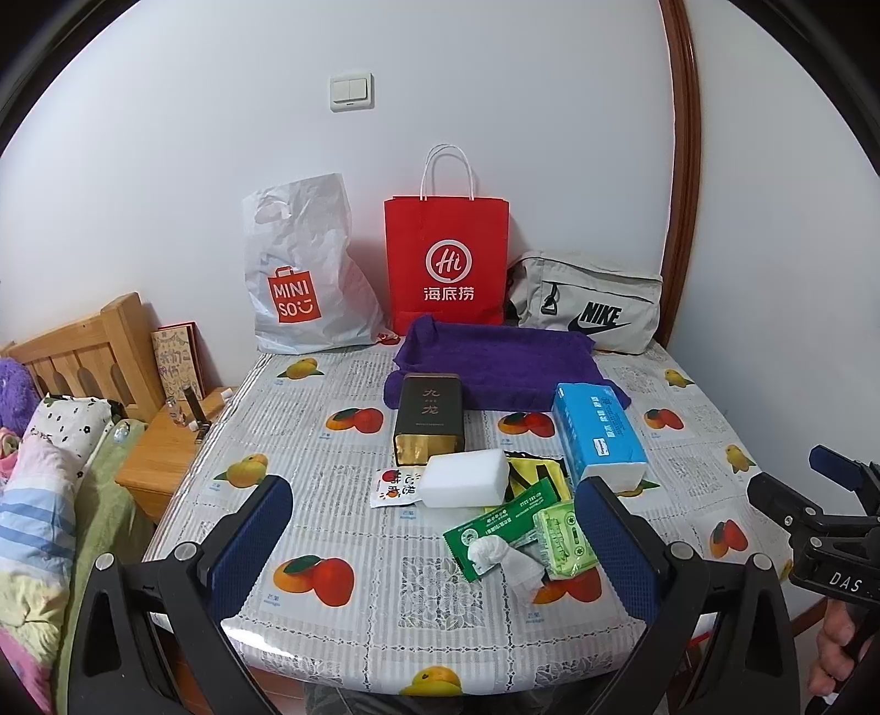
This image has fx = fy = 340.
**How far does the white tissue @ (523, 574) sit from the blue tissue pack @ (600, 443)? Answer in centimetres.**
17.6 cm or so.

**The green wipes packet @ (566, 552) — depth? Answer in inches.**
The camera is 10.7 in from the green wipes packet @ (566, 552).

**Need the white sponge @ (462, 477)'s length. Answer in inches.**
3.3 in or so.

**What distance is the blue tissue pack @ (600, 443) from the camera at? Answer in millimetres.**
Looks like 355 mm.

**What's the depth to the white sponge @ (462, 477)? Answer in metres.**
It's about 0.302 m away.

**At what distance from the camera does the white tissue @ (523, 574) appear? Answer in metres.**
Somewhere near 0.270 m.

